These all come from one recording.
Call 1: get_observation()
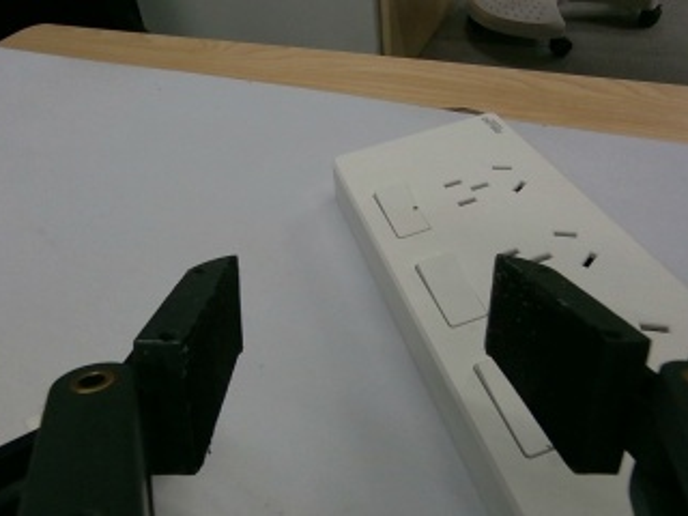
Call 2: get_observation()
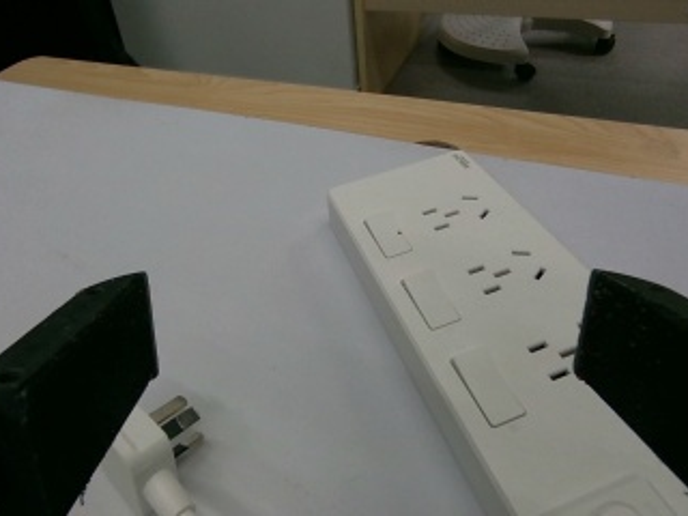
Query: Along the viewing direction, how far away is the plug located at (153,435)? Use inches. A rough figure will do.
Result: about 6 in
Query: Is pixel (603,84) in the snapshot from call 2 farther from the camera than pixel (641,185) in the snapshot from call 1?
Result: yes
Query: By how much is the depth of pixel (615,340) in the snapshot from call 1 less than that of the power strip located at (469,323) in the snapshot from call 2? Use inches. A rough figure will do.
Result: 5 in
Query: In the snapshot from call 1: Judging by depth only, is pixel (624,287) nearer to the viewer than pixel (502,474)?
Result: no
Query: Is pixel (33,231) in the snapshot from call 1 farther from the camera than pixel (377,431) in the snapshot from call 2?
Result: yes
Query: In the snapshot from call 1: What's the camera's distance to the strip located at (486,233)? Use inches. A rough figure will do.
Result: about 7 in
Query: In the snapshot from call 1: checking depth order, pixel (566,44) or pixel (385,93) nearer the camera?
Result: pixel (385,93)
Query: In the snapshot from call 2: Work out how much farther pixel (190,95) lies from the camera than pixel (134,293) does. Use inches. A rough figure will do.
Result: about 14 in
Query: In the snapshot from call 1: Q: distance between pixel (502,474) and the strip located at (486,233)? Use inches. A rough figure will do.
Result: about 3 in
